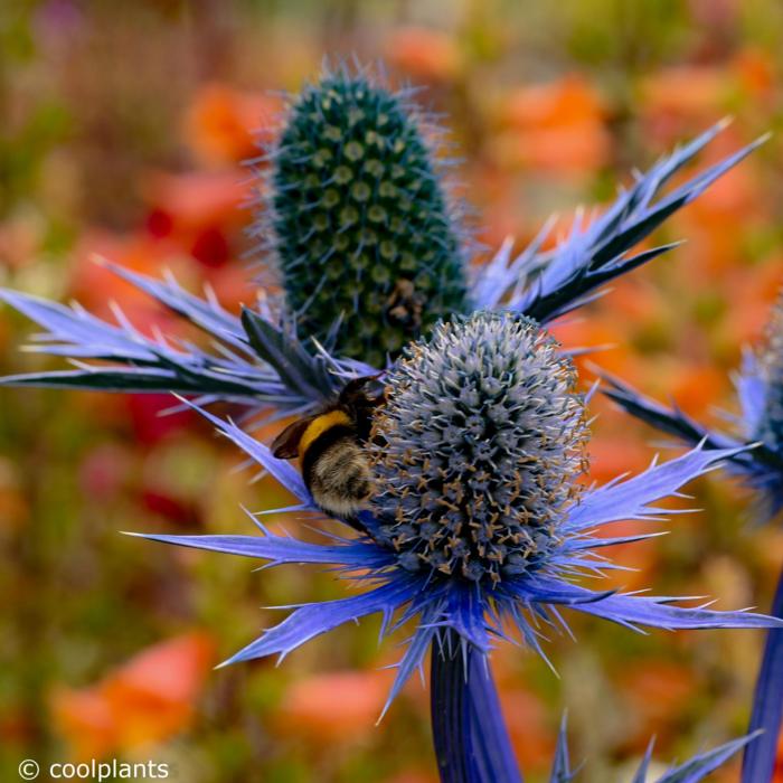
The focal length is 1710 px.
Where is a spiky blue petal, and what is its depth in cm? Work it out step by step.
Location: (598, 241)
Edges: (478, 305), (762, 140)
Size in pixels = sqrt((762 - 478)**2 + (305 - 140)**2) = 328 px
Actual size ~ 4.0 cm
Distance = focal length * actual size / size in pixels = 1710 * 4.0 / 328 = 20.9 cm
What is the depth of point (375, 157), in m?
0.215
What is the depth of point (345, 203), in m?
0.215
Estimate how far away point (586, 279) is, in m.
0.197
